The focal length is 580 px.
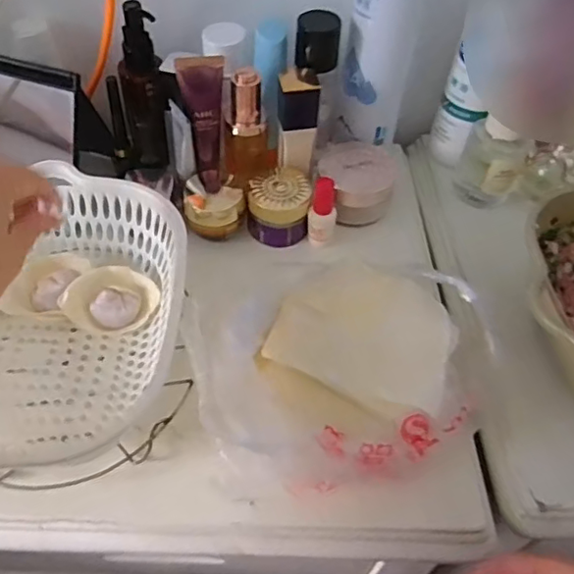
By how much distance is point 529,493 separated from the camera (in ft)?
1.303

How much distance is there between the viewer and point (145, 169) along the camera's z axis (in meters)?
0.510

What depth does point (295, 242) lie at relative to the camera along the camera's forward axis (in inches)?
19.88

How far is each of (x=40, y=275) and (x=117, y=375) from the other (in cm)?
9.5

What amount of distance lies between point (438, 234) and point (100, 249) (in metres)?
0.301

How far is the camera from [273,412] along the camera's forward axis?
0.367 m

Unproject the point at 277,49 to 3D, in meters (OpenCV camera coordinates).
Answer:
(-0.009, -0.197, 0.462)

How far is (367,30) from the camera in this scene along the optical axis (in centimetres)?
45.9

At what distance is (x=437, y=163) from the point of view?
0.576m

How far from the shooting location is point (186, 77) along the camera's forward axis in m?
0.429

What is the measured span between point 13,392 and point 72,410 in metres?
0.043

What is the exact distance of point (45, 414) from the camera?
373 mm

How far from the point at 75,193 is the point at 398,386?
26.3cm

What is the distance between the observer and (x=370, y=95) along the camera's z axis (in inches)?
19.75

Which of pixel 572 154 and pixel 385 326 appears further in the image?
pixel 572 154

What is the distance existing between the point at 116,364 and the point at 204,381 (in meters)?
0.087

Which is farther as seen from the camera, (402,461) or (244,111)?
(244,111)

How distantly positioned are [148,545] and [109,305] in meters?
0.153

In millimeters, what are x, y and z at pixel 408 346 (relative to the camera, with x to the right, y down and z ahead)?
(76, 36, 386)

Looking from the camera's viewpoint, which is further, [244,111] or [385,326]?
[244,111]

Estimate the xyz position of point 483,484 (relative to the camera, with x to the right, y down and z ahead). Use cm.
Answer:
(12.8, 12.8, 41.3)
